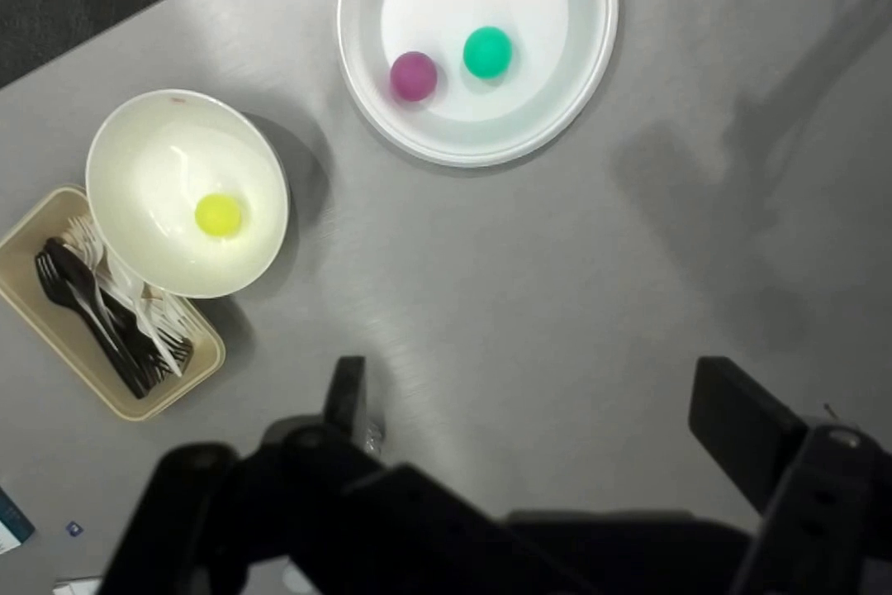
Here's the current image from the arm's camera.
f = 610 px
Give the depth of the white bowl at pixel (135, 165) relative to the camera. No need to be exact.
approx. 54 centimeters

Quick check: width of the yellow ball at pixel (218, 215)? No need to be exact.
approx. 4 centimeters

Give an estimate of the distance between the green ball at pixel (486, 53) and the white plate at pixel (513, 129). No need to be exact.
approx. 7 centimeters

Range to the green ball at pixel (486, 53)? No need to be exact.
approx. 48 centimeters

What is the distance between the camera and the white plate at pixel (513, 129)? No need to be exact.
approx. 52 centimeters

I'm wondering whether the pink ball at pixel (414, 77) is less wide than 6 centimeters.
yes

